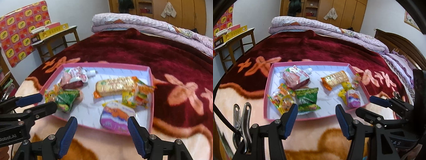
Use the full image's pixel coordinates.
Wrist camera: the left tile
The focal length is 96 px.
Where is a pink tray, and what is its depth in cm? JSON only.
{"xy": [149, 100], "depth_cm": 18.2}
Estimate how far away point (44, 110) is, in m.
0.11
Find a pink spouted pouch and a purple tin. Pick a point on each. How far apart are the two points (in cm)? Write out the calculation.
Pink spouted pouch: pixel (75, 76), depth ≈ 24.5 cm
Purple tin: pixel (116, 117), depth ≈ 15.5 cm
Offset in the image plane ≈ 12.8 cm
Depth offset = 24.5 − 15.5 = 9.0 cm
Total distance = √(offset in the image plane² + depth offset²) = √(12.8² + 9.0²) = 15.6 cm
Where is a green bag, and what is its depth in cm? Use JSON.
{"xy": [66, 100], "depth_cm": 19.9}
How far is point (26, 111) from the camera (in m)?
0.09
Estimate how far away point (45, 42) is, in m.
0.85
